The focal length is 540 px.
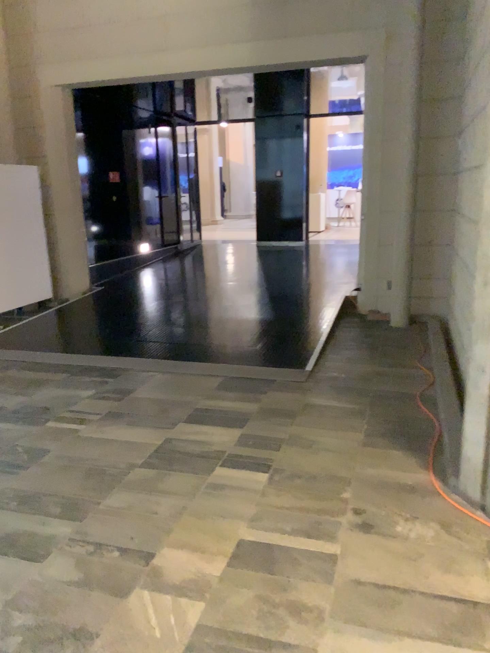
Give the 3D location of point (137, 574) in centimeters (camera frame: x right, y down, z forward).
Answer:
(-43, 104, 221)

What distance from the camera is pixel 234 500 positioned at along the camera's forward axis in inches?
108

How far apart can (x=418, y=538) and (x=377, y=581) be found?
0.36m

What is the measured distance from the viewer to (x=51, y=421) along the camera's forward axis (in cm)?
374

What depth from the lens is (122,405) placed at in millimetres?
3988

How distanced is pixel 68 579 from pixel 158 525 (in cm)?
47

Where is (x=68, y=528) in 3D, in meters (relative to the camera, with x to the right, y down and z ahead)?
(-0.82, 0.98, 2.53)

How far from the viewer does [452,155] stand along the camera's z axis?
4691 millimetres

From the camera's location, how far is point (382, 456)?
3.13 metres

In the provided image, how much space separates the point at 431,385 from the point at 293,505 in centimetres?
191

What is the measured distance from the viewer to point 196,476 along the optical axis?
2965 mm

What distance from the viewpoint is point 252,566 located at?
2254 millimetres

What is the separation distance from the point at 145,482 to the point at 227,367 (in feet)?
6.43

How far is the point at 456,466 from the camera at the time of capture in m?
2.81

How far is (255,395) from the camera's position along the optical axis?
13.6ft

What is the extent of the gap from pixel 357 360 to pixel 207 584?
3037 mm

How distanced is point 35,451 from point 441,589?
2.37 meters

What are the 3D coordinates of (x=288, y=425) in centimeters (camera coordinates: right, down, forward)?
(29, 71, 359)
